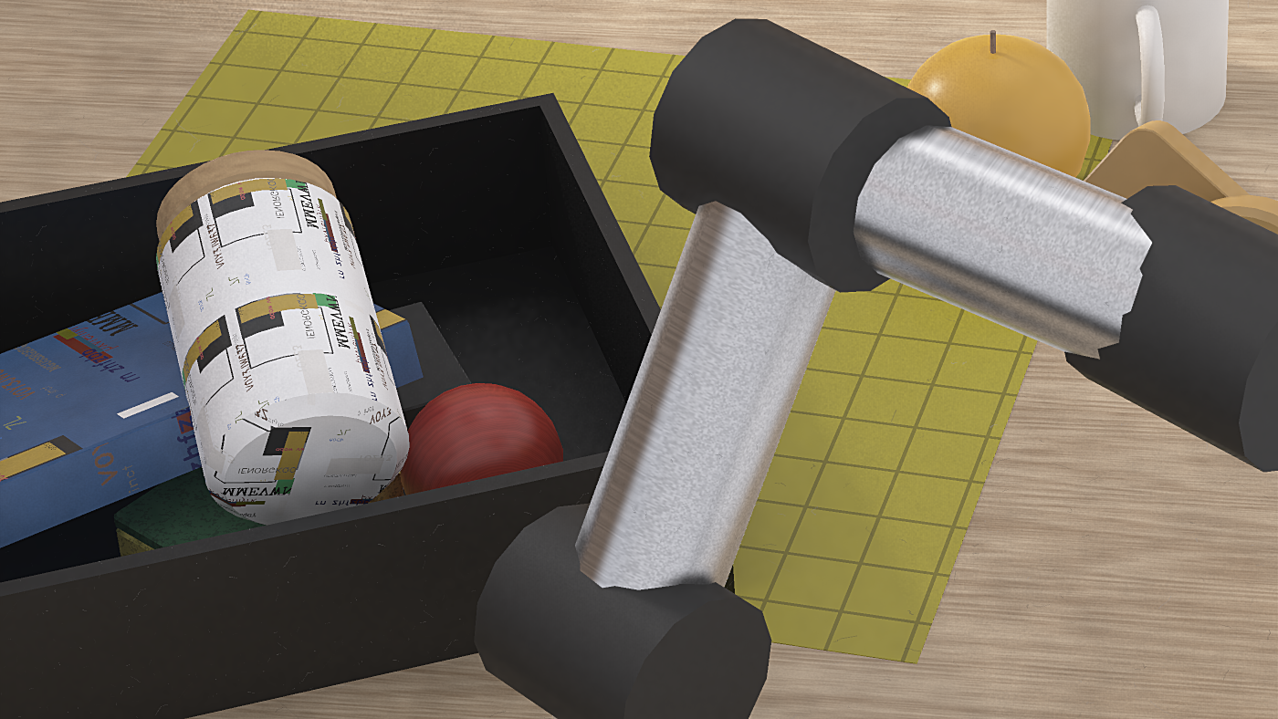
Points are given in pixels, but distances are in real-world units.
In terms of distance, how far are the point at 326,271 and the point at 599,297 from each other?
6.58 inches

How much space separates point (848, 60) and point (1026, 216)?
84 mm

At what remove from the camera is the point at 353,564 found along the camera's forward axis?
1.425m

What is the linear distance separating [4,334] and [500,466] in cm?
27.1

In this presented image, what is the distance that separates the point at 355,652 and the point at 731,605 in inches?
8.75

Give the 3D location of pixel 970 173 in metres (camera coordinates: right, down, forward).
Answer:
(0.105, -0.059, 1.229)

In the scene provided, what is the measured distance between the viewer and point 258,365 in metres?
1.426

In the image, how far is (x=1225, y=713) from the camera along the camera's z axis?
4.627 ft

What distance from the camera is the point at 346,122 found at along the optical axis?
1.777 metres

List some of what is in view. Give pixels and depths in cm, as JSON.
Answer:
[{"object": "jar", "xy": [277, 339], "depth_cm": 143.1}]

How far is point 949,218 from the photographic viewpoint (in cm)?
122.6

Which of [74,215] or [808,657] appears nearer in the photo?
[808,657]

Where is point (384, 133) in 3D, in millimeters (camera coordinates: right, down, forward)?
(-107, -95, 1626)

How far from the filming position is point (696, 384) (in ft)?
4.130

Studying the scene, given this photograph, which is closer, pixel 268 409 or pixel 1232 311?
pixel 1232 311

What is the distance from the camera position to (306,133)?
1.771m

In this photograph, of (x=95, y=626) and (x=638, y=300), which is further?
(x=638, y=300)

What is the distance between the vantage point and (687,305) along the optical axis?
4.135ft
